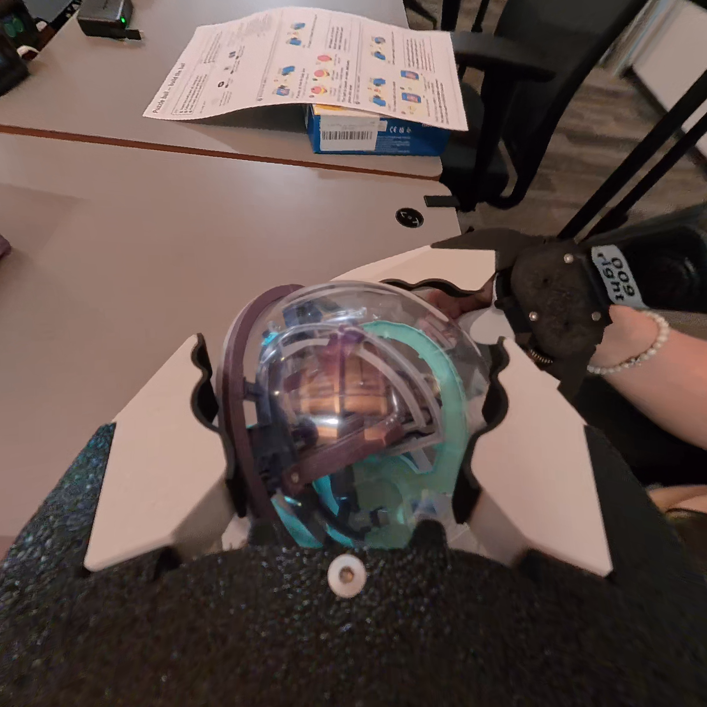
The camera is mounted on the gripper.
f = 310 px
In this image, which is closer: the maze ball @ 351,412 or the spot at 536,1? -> the maze ball @ 351,412
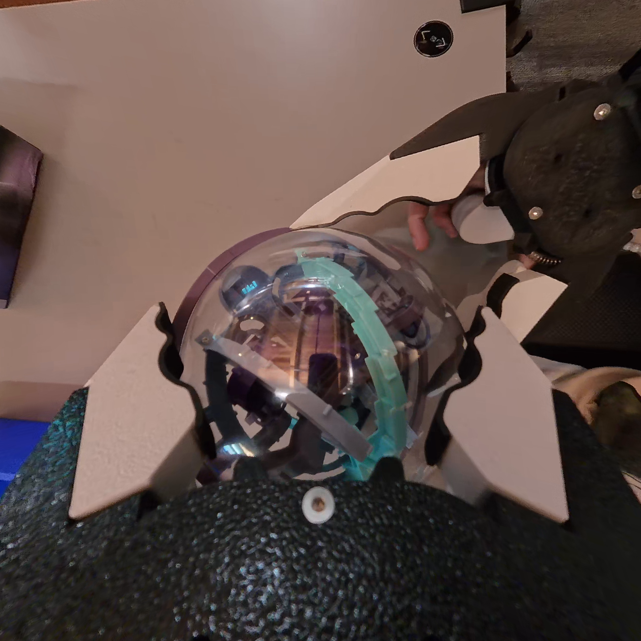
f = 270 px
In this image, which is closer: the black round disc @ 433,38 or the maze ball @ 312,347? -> the maze ball
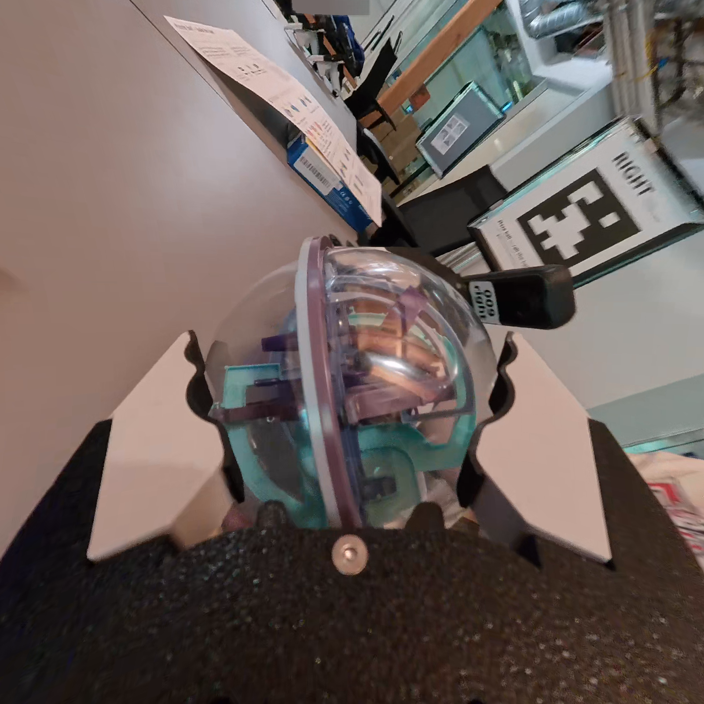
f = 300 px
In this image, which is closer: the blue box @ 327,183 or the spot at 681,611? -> the spot at 681,611
